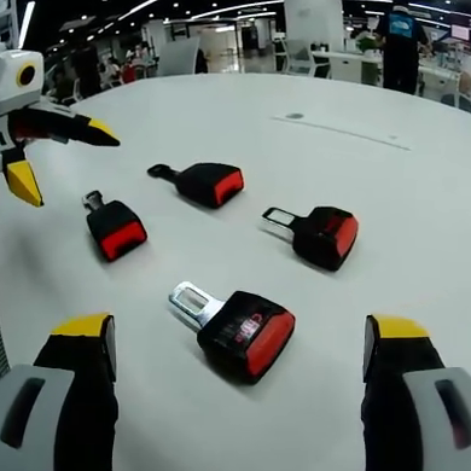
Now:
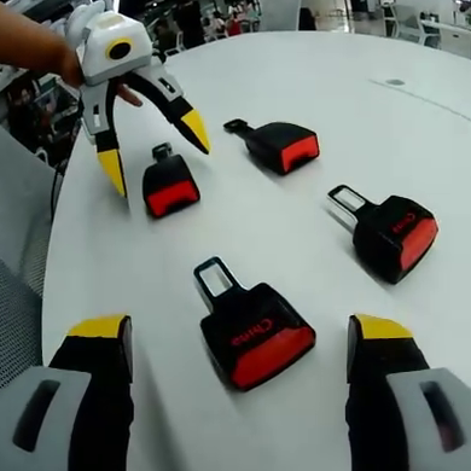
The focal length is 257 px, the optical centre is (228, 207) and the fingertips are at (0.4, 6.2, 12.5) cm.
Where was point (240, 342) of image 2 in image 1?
[242, 337]
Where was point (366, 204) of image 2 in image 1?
[296, 218]
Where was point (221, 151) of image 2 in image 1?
[151, 195]
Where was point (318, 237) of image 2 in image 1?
[262, 251]
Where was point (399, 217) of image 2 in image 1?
[327, 220]
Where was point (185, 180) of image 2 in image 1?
[132, 221]
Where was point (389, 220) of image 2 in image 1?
[320, 224]
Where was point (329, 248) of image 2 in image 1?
[274, 257]
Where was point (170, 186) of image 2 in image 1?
[120, 228]
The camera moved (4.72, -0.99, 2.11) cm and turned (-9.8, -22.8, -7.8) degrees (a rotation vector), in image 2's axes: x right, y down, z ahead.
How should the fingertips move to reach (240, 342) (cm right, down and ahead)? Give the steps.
Same point in image 1: (242, 337)
Lens distortion: large, but it mostly cancels out here
With the camera's turn undone = (242, 337) rotated by (9.8, 22.8, 7.8) degrees = (331, 302)
Disparity in x = 331 − 240 = 91 px
Pixels from centre = 331 − 228 = 103 px
Depth = (focal length × move right − pixels from centre × move ahead) / disparity = (257 × 4.72 − 103 × 2.11) / 91 = (1213.04 − 217.33) / 91 = 995.71 / 91 = 10.9 cm
Right of the camera ≈ 0.6 cm
Down from the camera ≈ 6.4 cm
Offset = (right, down, depth) − fingertips = (0.6, 6.4, 10.9) − (0.4, 6.2, 12.5) = (0.2, 0.2, -1.6) cm
Between the fingers? yes
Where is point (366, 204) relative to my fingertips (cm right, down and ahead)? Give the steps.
Same point in image 1: (296, 218)
Lens distortion: too large to triangulate
Estimated depth ≈ 16.8 cm
Right of the camera ≈ 10.0 cm
Down from the camera ≈ -0.2 cm
Offset = (right, down, depth) − fingertips = (10.0, -0.2, 16.8) − (0.4, 6.2, 12.5) = (9.6, -6.4, 4.3) cm
Between the fingers? no
